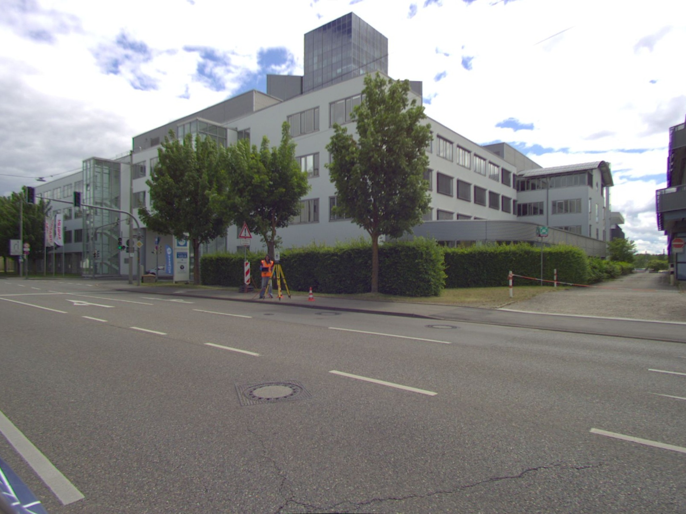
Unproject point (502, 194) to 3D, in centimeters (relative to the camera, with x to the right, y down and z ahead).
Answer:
(2147, -816, 5786)

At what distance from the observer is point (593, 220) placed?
202 ft

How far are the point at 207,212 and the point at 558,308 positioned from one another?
1912 cm

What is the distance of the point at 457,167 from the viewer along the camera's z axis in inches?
1833

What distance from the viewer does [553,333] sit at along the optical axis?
9447 millimetres

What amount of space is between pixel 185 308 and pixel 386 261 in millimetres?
8318

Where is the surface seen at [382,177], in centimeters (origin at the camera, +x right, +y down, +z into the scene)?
(145, -286, 1587)

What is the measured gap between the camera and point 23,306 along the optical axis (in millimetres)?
14377

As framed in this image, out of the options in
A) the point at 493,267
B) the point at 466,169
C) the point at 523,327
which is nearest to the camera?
the point at 523,327

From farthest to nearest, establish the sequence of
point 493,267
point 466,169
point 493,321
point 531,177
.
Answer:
point 531,177
point 466,169
point 493,267
point 493,321

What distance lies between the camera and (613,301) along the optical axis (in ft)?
48.7

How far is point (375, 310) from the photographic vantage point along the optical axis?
13.2 meters

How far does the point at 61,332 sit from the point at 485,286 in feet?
66.6

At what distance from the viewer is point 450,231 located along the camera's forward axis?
96.3 feet

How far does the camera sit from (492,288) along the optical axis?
22767 millimetres

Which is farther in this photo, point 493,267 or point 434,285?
point 493,267

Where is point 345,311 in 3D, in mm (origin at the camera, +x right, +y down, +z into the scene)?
(70, 1729, 13894)

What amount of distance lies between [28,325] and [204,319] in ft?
12.9

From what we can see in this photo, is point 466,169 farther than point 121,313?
Yes

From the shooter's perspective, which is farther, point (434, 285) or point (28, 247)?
point (28, 247)

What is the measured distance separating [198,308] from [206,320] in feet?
12.4

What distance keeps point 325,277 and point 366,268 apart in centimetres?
307

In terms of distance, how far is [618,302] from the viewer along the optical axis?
14877 millimetres
